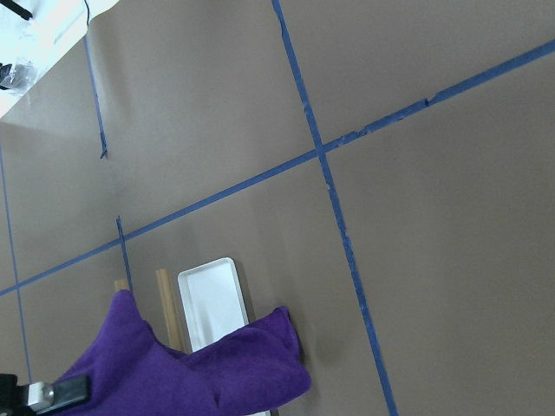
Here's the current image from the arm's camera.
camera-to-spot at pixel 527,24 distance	36 centimeters
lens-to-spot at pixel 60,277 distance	81 centimeters
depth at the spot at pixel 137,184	67 centimeters
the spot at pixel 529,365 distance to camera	36 centimeters
